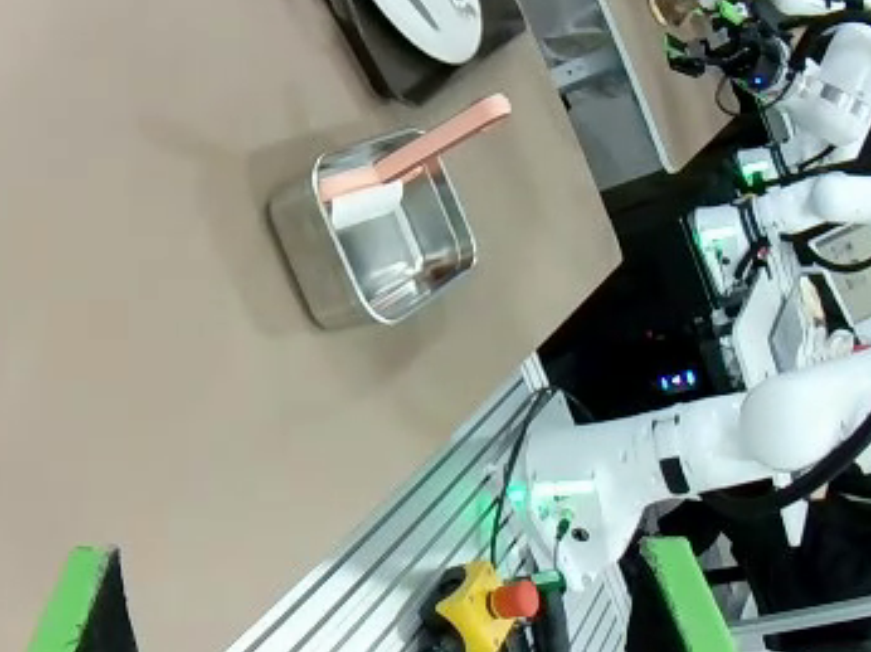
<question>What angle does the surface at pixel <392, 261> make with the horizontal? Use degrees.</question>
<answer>about 3°</answer>
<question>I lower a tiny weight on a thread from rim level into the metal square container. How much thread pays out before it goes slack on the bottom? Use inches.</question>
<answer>about 2.1 inches</answer>
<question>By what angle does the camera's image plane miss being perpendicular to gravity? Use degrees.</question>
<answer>about 59°</answer>
